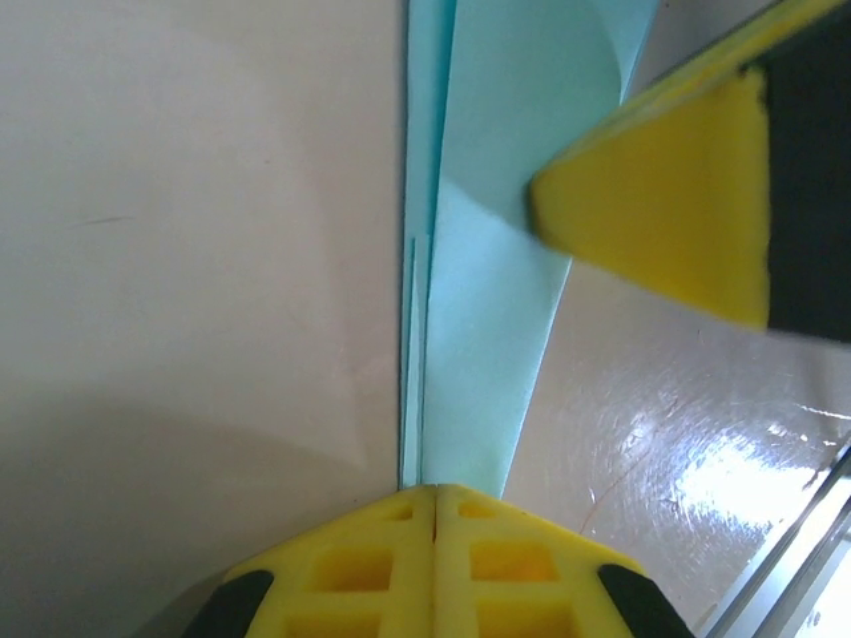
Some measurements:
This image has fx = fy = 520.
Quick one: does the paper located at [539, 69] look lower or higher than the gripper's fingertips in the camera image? Higher
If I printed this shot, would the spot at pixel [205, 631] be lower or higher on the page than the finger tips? Lower
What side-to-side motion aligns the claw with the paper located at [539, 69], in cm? Right 2 cm
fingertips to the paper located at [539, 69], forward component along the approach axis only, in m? 0.04 m
